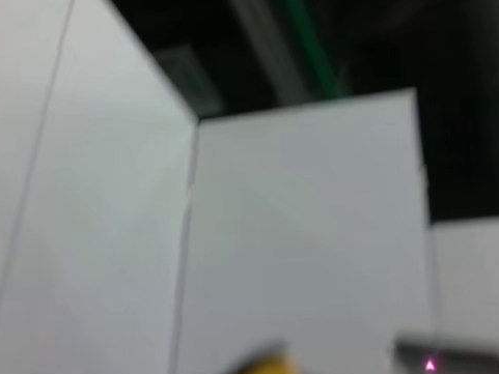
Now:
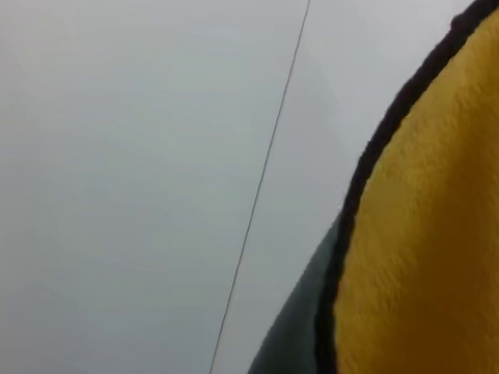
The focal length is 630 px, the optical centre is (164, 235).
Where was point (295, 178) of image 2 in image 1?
[13, 358]
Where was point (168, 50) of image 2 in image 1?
out of view
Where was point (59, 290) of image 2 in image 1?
out of view
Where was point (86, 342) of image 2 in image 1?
out of view
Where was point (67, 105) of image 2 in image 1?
out of view
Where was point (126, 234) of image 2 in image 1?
out of view
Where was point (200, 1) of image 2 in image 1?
out of view
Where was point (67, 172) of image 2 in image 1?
out of view
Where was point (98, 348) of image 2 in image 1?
out of view
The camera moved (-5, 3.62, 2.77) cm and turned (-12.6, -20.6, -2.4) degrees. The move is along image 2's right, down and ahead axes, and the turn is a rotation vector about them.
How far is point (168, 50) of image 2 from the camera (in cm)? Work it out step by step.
In image 1: out of view, so can't triangulate
Estimated depth: about 51.9 cm
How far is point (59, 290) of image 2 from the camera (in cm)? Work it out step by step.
In image 1: out of view, so can't triangulate
Estimated depth: about 45.1 cm
